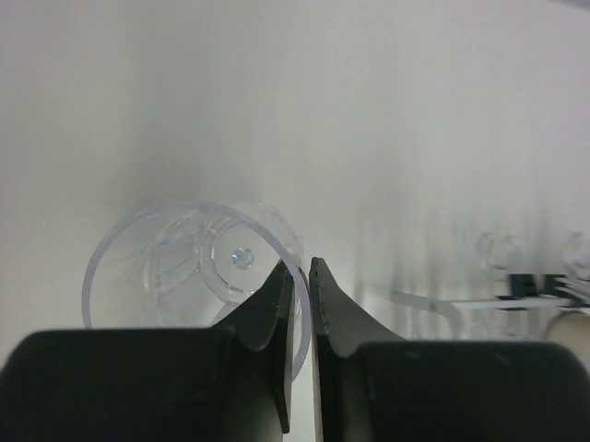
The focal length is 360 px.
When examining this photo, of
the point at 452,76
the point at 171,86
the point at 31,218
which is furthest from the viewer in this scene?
the point at 452,76

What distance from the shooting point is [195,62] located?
0.314 m

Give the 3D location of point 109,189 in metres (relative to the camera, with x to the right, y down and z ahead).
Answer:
(-0.154, -0.026, 0.289)

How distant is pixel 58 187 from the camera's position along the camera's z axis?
0.917 ft

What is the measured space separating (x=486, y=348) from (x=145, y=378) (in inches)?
1.20

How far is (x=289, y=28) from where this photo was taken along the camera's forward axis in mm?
340

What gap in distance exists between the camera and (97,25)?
0.967ft

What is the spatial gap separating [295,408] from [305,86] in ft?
0.968

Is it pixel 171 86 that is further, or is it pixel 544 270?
pixel 544 270

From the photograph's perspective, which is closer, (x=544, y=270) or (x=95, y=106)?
(x=95, y=106)

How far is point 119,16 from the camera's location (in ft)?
0.984

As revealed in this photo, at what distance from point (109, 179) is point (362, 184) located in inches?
8.80

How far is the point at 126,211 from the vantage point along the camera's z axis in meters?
0.292

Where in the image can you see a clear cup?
(185, 267)

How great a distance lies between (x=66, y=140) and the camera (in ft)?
0.930

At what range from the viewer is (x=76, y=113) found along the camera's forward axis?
286 mm

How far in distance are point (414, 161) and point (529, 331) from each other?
221 mm

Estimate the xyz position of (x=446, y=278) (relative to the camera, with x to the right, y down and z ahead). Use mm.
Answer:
(150, 58, 367)
